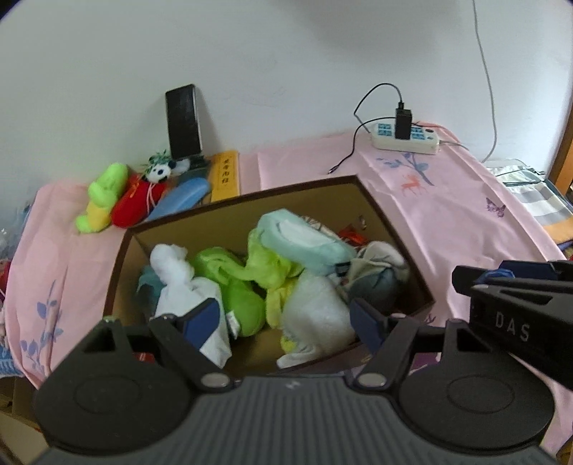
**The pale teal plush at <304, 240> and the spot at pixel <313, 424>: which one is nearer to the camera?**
The spot at pixel <313, 424>.

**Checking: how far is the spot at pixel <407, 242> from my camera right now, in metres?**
~0.374 m.

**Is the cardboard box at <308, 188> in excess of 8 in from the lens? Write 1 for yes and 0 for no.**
1

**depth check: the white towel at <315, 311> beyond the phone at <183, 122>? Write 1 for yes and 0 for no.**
0

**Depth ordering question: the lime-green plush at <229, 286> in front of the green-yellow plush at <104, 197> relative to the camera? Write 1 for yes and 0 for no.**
1

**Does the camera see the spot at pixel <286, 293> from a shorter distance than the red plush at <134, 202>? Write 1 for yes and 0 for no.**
1

